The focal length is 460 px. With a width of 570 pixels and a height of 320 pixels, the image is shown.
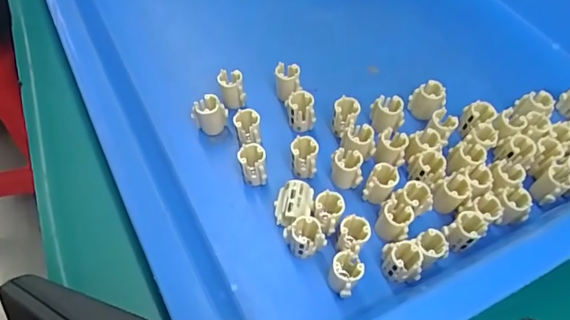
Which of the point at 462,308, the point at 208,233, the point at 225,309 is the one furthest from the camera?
the point at 208,233

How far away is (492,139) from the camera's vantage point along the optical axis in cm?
25.0

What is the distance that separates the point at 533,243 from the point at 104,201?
0.748ft

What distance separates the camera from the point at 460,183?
0.234 meters

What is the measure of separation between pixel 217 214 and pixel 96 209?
3.32 inches

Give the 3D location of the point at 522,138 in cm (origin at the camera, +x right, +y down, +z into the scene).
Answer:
(13.1, -1.2, 25.2)

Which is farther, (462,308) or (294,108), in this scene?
(294,108)

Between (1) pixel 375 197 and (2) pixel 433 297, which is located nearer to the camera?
(2) pixel 433 297

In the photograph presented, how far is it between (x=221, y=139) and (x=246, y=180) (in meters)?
0.037

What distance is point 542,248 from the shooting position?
0.650ft

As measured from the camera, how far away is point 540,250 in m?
0.197

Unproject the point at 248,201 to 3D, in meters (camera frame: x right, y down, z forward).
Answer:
(-0.020, 0.023, 0.249)

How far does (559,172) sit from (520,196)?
29 mm

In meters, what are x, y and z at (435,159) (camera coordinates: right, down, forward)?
(0.079, 0.000, 0.242)

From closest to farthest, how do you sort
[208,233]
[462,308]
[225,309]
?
[462,308], [225,309], [208,233]

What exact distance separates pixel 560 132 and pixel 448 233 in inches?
3.72

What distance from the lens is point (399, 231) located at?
0.222 meters

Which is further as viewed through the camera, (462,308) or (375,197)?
(375,197)

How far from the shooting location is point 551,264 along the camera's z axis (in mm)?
196

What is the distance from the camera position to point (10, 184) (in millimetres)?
984

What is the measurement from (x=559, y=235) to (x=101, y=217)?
24.1 cm

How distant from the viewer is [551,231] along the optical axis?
20.3 cm

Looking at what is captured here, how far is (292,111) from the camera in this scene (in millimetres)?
257
